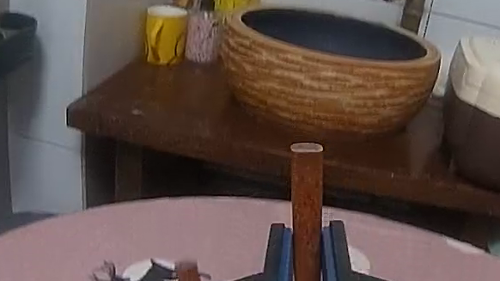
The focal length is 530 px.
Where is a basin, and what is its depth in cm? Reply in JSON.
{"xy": [329, 69], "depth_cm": 75.7}
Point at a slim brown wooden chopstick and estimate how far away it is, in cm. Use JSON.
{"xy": [305, 215], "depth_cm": 11.9}
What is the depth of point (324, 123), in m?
0.81
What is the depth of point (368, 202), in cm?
81.0
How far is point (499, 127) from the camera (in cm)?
71.0
